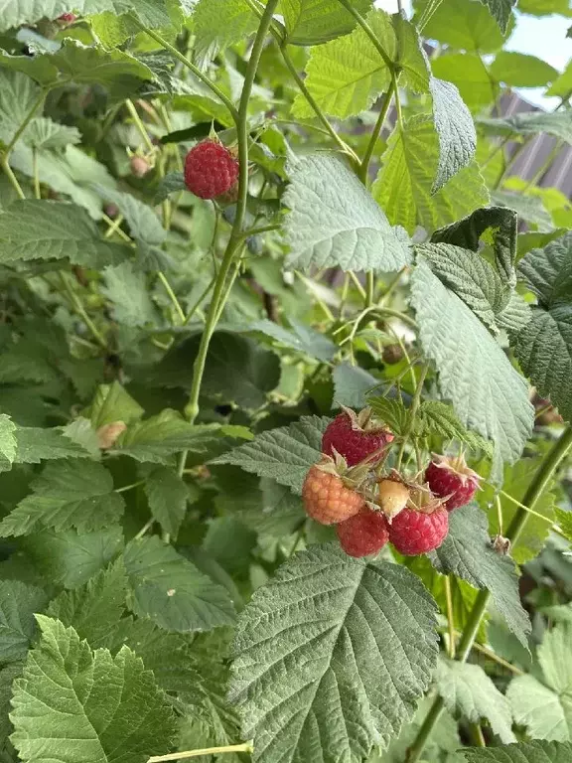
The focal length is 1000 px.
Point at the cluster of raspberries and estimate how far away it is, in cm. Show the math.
Position in the image: (379, 492)
Edge pixels: (312, 466), (447, 516)
Apparent size = √((447 - 312)² + (516 - 466)²) = 144 px
Physical size ≈ 4.2 cm
Distance = focal length × physical size / apparent size = 1000 × 4.2 / 144 = 29.2 cm
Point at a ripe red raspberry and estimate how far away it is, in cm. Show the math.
Position in the image: (355, 436)
Edge pixels: (322, 437), (392, 436)
Apparent size = √((392 - 322)² + (437 - 436)²) = 70 px
Physical size ≈ 2.2 cm
Distance = focal length × physical size / apparent size = 1000 × 2.2 / 70 = 31.4 cm
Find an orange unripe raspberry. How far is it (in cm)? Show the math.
Position in the image: (329, 498)
Edge pixels: (304, 481), (354, 514)
Apparent size = √((354 - 304)² + (514 - 481)²) = 60 px
Physical size ≈ 1.7 cm
Distance = focal length × physical size / apparent size = 1000 × 1.7 / 60 = 28.3 cm
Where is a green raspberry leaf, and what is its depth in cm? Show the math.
Position in the image: (332, 657)
Edge pixels: (254, 760), (399, 567)
Apparent size = √((399 - 254)² + (760 - 567)²) = 241 px
Physical size ≈ 7.1 cm
Distance = focal length × physical size / apparent size = 1000 × 7.1 / 241 = 29.5 cm
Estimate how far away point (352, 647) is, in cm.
29.8
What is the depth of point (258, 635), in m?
0.293
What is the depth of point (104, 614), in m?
0.317
